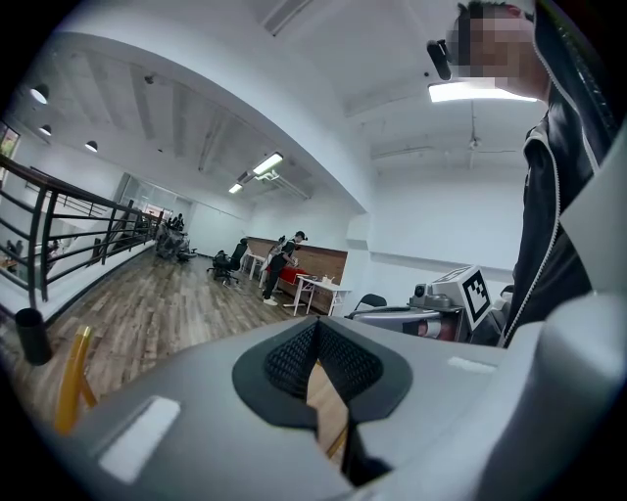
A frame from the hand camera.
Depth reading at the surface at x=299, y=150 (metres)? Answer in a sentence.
The distance from the camera to the surface at x=299, y=150 is 1.41 m.

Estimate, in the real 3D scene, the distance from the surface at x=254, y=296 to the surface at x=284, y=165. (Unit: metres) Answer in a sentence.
From the surface at x=254, y=296 to the surface at x=284, y=165 it is 3.19 m.

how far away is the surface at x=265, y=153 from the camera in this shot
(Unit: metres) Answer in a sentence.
The camera depth at the surface at x=265, y=153 is 3.27 m.

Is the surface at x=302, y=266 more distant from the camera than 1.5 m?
yes

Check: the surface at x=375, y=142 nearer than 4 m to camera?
yes

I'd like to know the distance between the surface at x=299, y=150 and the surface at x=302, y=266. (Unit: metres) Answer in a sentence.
The Euclidean distance from the surface at x=299, y=150 to the surface at x=302, y=266 measures 2.76 m.

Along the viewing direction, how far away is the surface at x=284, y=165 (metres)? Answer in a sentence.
The distance between the camera and the surface at x=284, y=165 comes out to 3.43 m.

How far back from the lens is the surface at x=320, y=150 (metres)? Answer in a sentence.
The image puts the surface at x=320, y=150 at a depth of 1.55 m.

